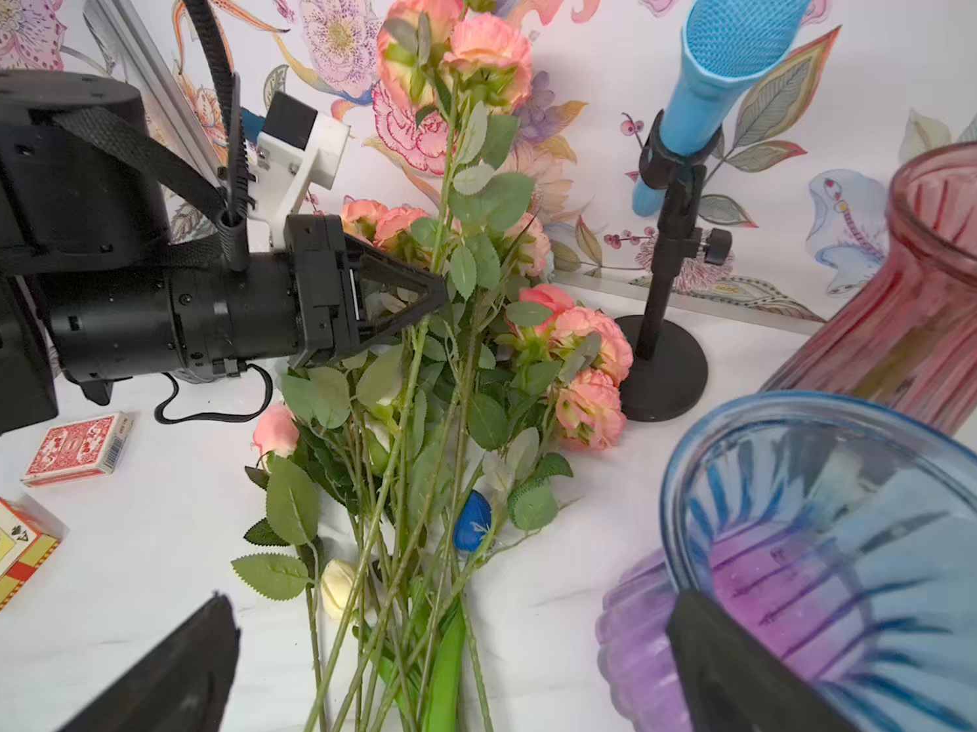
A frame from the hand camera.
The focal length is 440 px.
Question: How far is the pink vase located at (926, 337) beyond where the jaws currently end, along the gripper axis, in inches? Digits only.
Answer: 5.7

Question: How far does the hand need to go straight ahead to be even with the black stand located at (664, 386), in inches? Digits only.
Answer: 11.4

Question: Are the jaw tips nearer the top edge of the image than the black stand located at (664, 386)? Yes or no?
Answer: No

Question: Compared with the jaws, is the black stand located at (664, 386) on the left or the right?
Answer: right

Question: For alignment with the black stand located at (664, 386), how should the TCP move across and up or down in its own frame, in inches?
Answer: right by 7.4 and down by 3.7

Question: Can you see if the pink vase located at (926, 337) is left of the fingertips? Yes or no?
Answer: No

